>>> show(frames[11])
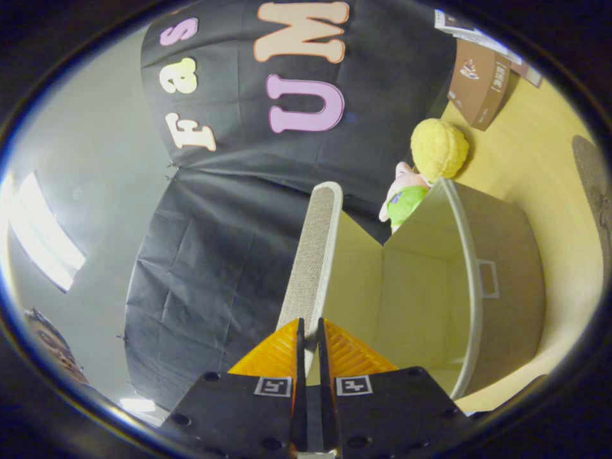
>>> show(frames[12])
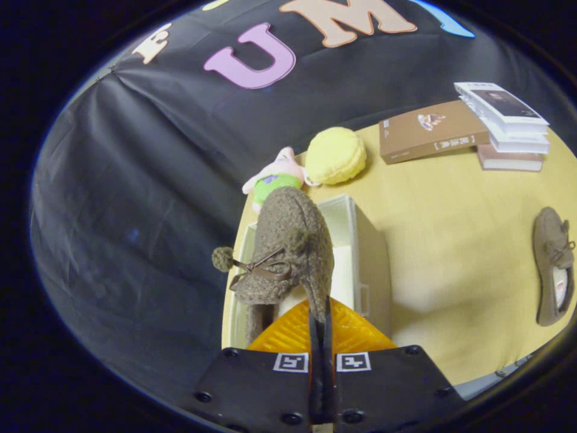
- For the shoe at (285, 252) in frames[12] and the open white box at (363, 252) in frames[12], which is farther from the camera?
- the open white box
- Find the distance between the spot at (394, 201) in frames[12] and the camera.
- 37.2 cm
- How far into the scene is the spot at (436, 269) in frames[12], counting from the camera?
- 25.4 cm
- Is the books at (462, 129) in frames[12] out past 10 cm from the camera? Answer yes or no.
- yes
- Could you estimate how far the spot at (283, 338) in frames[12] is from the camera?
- 8.9 cm
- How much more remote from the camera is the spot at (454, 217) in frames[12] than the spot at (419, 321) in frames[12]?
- 3.9 cm
